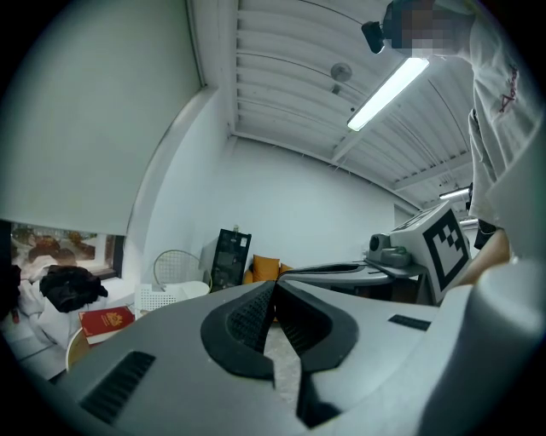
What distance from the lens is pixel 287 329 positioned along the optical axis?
8.2cm

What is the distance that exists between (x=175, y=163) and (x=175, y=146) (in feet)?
0.55

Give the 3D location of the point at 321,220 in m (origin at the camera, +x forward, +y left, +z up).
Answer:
(2.157, -0.822, -0.068)

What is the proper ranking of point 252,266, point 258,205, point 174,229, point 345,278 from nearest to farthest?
point 345,278 → point 174,229 → point 252,266 → point 258,205

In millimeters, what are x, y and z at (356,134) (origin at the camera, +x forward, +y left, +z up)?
(1520, -1217, 1232)

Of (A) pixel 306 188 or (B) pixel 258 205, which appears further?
(A) pixel 306 188

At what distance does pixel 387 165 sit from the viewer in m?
2.07

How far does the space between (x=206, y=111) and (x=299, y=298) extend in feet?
5.80

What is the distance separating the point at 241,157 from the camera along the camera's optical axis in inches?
81.22

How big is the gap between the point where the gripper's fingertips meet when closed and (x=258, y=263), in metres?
1.74

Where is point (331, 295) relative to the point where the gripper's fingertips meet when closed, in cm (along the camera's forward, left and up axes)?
(-3.4, -3.1, 0.0)

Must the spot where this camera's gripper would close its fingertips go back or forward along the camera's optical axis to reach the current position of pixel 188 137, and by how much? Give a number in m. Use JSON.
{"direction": "forward", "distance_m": 0.878}

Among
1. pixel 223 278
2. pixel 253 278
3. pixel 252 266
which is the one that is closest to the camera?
pixel 223 278

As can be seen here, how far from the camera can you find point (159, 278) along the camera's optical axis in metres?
0.83

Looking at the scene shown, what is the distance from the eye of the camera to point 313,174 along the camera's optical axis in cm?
226.9

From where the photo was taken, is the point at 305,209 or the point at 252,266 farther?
the point at 305,209

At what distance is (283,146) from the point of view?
84.94 inches

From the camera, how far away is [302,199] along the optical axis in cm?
214.8

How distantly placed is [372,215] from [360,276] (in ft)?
10.24

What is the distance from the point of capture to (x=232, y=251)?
1462 mm

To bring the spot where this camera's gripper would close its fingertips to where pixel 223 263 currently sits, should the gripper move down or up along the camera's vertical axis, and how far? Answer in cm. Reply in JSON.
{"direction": "down", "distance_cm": 50.2}

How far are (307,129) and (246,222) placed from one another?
72.51 inches

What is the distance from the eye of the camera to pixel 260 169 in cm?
209.0

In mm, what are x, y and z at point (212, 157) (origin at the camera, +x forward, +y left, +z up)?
(1678, 888, 878)

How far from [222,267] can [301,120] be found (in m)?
2.41

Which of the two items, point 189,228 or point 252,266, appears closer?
point 189,228

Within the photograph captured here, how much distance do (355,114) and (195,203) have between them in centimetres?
222.0
